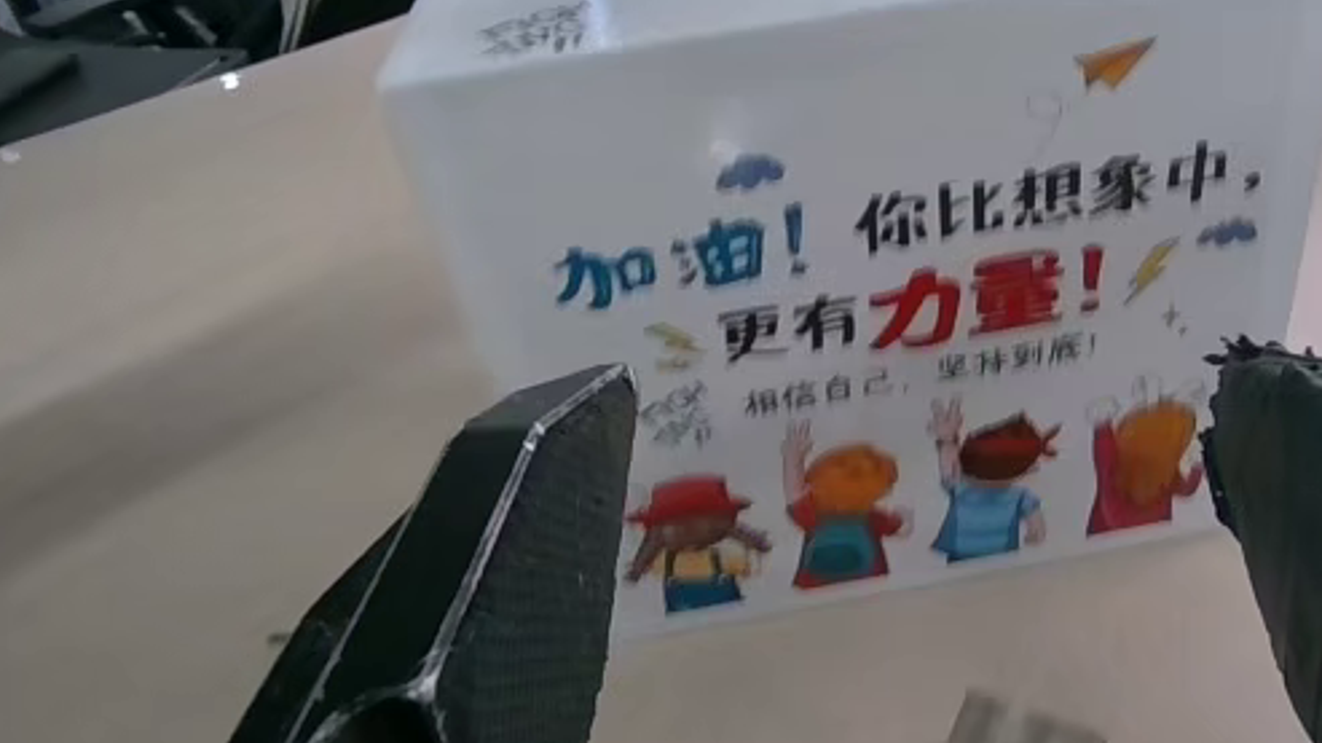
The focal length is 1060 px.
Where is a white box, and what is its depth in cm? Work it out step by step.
Position in the image: (982, 76)
Edges: (456, 277), (1321, 146)
Apparent span = √((1321 - 456)² + (277 - 146)²) = 875 px
True span ≈ 15.9 cm
Distance from the camera = focal length · true span / apparent span = 1060 · 15.9 / 875 = 19.3 cm
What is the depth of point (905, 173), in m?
0.19
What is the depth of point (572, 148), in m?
0.19
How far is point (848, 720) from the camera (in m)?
0.23
